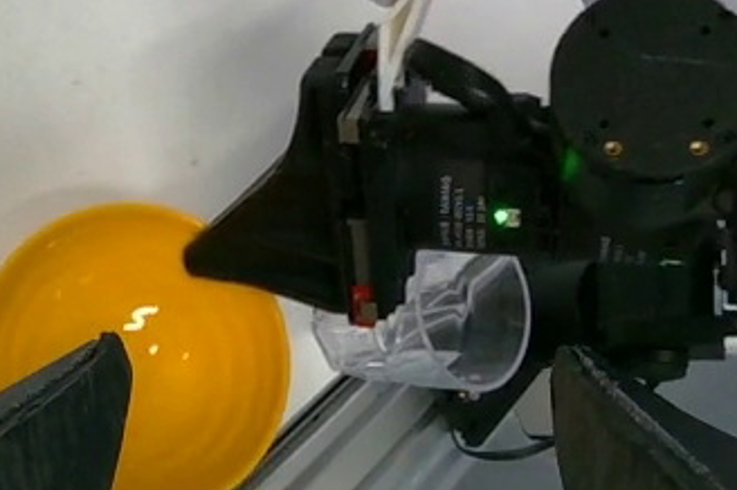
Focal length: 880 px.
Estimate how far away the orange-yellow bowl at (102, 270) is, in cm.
38.9
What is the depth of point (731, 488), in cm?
8.4
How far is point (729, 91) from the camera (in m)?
0.234
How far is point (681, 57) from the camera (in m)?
0.238
